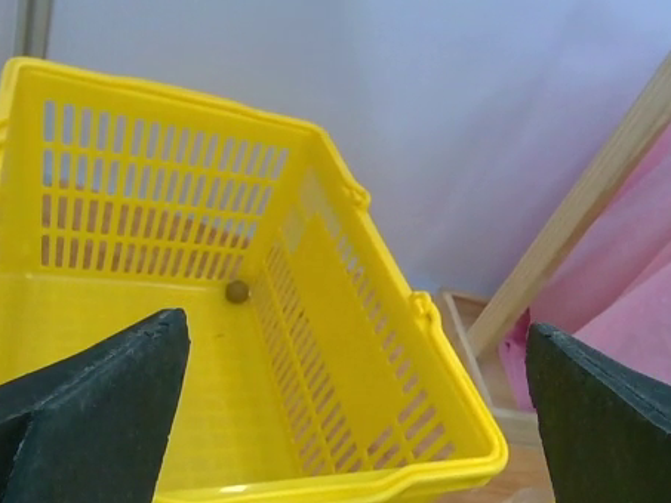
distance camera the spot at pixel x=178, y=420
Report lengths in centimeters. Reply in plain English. The camera is separated from the spot at pixel x=178, y=420 by 57.2 cm.
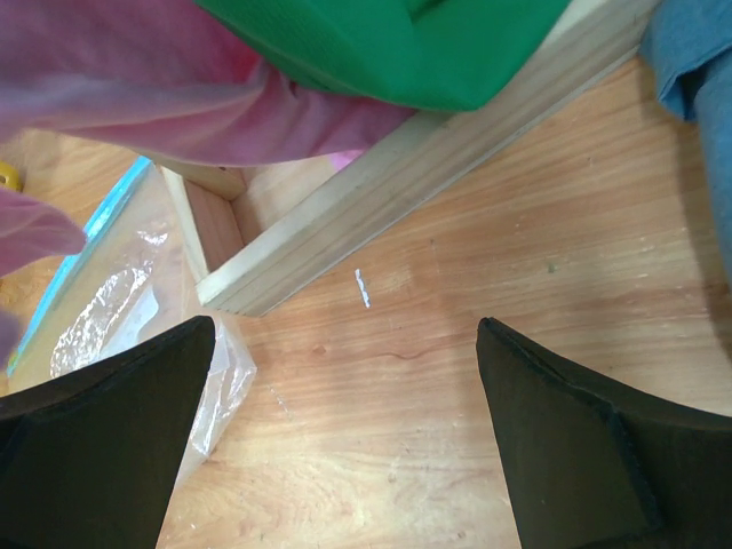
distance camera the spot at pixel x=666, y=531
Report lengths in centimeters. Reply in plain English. The camera is separated from the spot at pixel x=666, y=531 by 6.2 cm.
